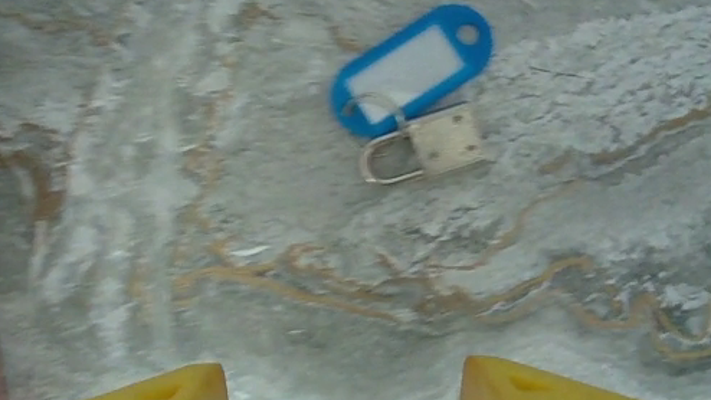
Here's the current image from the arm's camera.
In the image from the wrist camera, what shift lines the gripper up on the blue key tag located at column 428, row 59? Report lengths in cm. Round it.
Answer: right: 2, up: 3
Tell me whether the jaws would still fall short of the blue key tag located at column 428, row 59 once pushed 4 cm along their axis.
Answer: yes
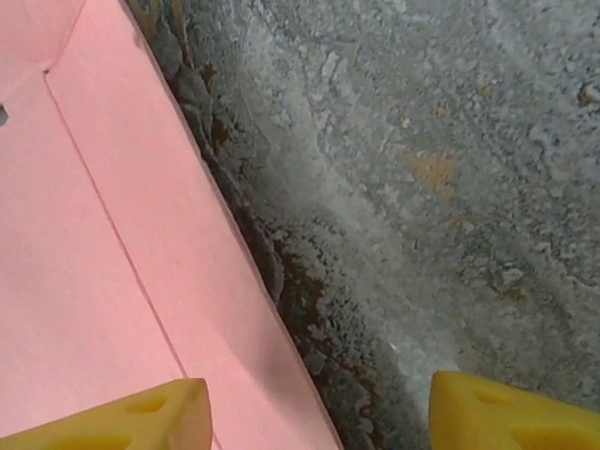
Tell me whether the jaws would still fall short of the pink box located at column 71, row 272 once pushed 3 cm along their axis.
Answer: yes
